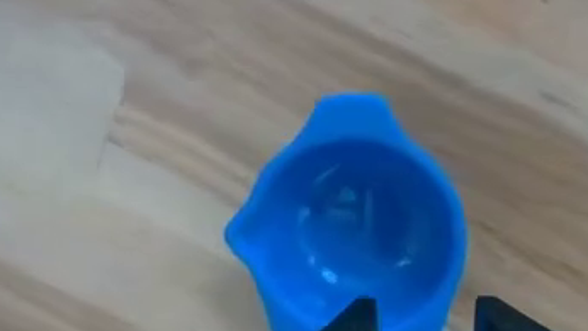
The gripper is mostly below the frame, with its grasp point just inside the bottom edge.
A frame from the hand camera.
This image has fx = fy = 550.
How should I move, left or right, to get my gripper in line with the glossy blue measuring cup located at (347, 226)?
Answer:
Left.
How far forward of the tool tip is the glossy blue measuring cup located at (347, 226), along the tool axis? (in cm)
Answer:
3.7 cm.
